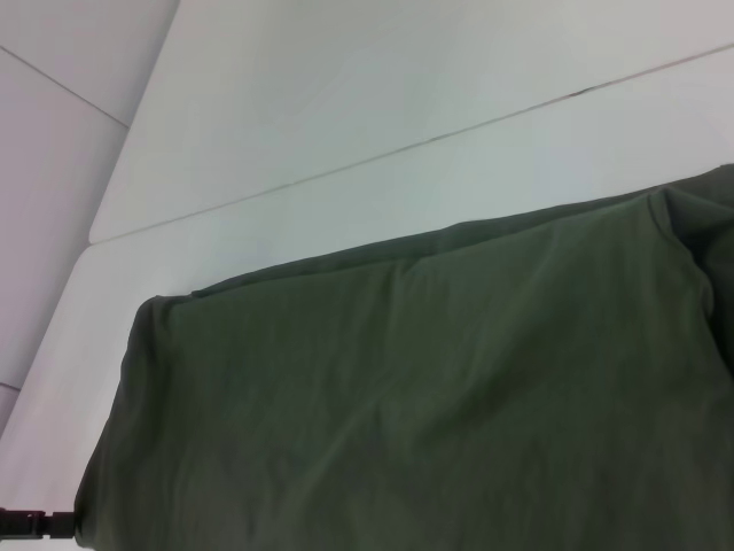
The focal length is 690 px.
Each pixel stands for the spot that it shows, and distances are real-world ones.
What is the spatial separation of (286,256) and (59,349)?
0.404 metres

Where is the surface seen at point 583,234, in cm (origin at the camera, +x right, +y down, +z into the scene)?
(11.0, -2.3, 36.7)

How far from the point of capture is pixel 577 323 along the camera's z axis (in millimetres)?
355

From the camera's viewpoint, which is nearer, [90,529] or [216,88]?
[90,529]

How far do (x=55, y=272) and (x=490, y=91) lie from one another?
674mm

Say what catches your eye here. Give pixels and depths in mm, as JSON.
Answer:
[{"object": "shirt", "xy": [435, 403], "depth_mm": 394}]

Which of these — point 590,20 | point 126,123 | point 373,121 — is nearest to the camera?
point 590,20

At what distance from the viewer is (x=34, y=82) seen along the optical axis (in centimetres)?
92.0

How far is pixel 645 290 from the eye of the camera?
1.095ft

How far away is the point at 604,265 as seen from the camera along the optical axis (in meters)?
0.353

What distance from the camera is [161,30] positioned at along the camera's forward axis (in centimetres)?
106.0

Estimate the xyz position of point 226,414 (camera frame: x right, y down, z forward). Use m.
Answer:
(-0.109, 0.101, 0.513)

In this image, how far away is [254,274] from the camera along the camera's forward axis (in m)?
0.585

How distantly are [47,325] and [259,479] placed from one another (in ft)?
1.843

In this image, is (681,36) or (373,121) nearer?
(681,36)

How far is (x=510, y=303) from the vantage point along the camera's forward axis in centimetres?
38.6

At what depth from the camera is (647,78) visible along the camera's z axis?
393mm

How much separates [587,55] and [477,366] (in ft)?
0.677
